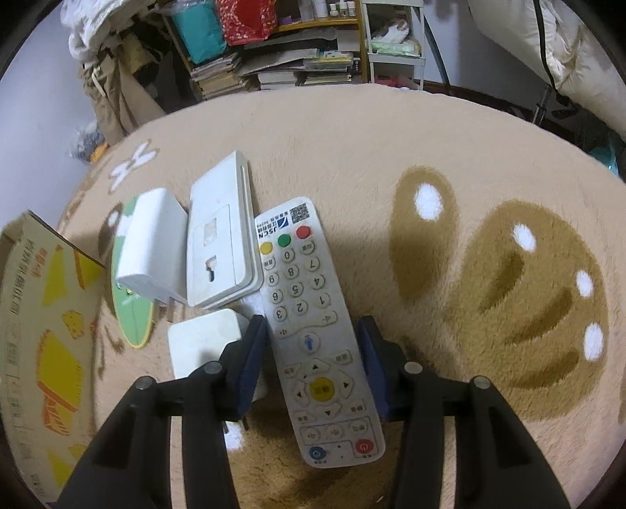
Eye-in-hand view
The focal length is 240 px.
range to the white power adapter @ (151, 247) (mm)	110
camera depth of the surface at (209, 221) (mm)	136
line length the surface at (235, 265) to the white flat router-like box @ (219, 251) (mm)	16
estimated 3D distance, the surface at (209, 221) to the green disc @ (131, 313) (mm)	94
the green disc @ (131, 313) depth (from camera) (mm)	138
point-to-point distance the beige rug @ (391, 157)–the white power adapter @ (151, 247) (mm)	170
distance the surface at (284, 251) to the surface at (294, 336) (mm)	44
